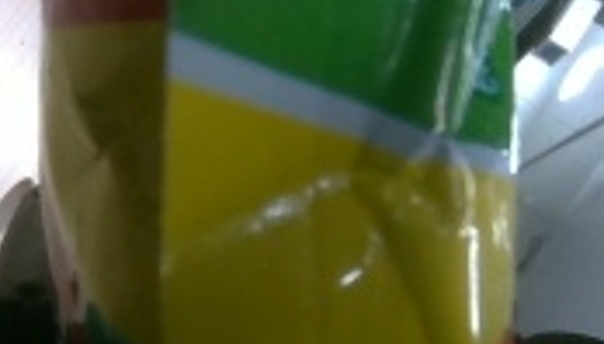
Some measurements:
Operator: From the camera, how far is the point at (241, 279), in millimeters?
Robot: 57
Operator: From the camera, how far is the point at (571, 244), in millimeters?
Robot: 2861
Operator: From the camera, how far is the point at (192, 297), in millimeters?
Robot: 56
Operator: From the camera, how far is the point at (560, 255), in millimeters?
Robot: 2872
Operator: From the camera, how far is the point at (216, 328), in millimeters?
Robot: 57
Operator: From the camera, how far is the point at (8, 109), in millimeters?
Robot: 372
